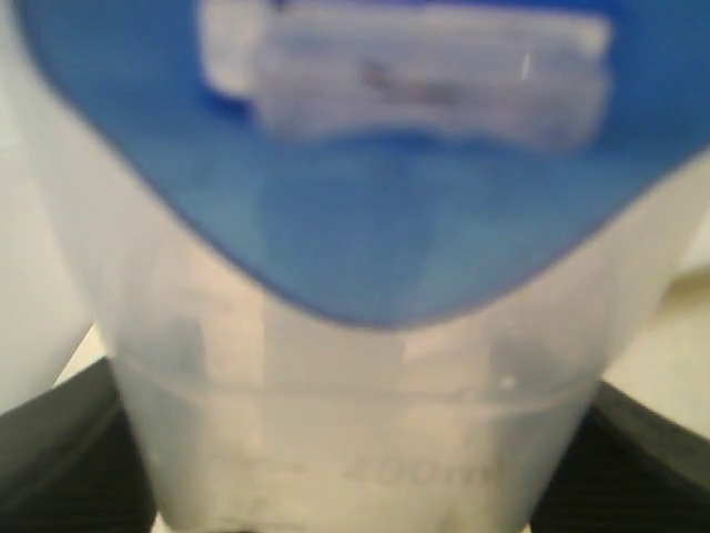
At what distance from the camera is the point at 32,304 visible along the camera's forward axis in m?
0.451

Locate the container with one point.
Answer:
(355, 421)

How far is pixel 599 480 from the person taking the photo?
3.19 inches

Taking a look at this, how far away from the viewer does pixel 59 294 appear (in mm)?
473

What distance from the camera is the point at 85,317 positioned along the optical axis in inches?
19.11

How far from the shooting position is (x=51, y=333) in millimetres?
456

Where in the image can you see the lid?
(377, 212)

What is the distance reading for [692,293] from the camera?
0.184 m
